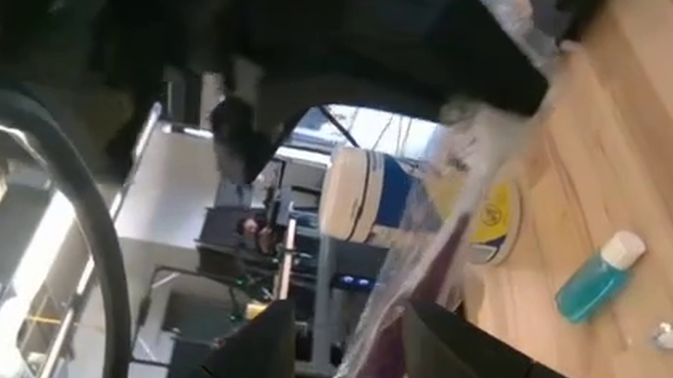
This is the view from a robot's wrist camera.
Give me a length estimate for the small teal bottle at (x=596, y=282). 90mm
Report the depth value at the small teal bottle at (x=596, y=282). 404mm
